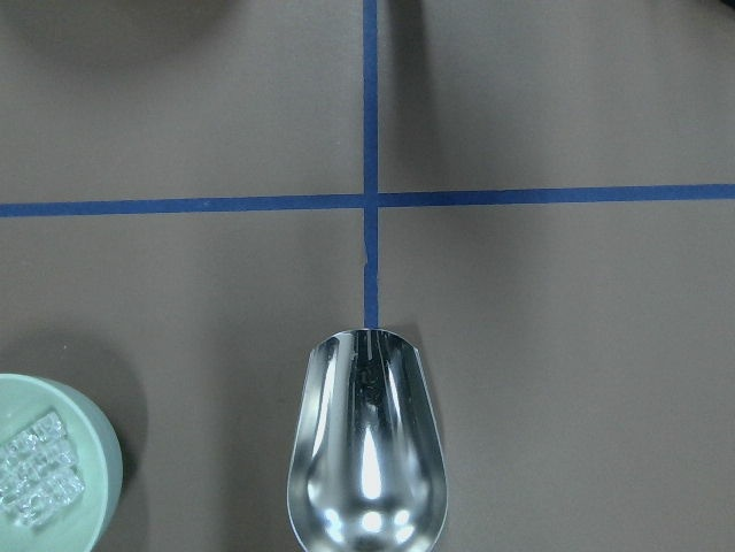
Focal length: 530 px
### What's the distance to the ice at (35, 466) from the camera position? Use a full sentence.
The ice at (35, 466) appears at a camera distance of 37.5 cm.

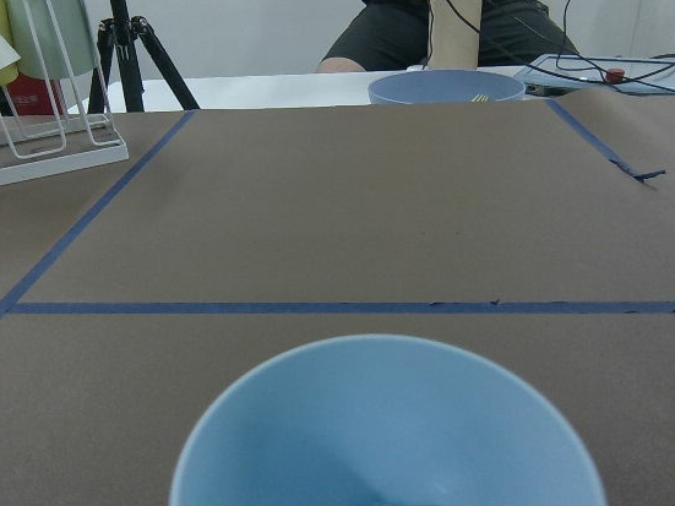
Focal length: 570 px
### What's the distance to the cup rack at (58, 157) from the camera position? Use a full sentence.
The cup rack at (58, 157) appears at a camera distance of 51.2 cm.

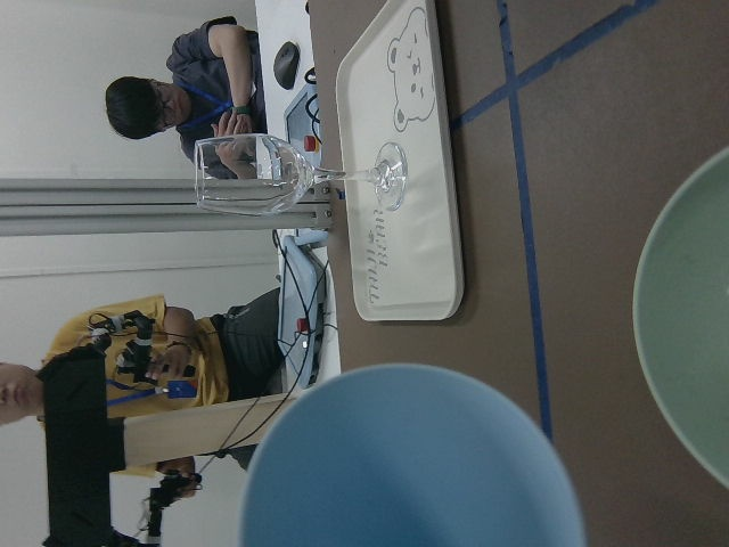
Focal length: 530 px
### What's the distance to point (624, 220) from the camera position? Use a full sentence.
Point (624, 220) appears at a camera distance of 30.3 cm.

